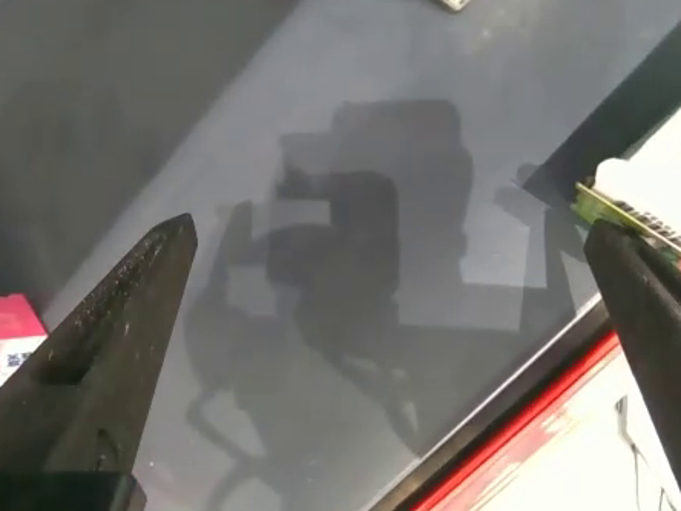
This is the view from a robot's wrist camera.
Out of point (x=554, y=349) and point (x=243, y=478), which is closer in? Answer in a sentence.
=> From the camera's viewpoint, the closer of point (x=554, y=349) and point (x=243, y=478) is point (x=554, y=349).
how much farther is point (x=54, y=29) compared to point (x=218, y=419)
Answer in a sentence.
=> How much farther point (x=54, y=29) is than point (x=218, y=419) from the camera: 5.1 cm.
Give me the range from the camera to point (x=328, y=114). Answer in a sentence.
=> Point (x=328, y=114) is at a depth of 18.3 cm.
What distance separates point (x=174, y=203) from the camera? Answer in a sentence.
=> The picture puts point (x=174, y=203) at a depth of 20.3 cm.
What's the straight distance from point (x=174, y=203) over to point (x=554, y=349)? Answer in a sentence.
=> Point (x=174, y=203) and point (x=554, y=349) are 15.1 cm apart.
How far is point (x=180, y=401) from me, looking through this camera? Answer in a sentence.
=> From the viewpoint of this photo, point (x=180, y=401) is 19.2 cm away.
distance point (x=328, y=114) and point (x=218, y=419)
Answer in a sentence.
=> The segment joining point (x=328, y=114) and point (x=218, y=419) has a length of 12.0 cm.
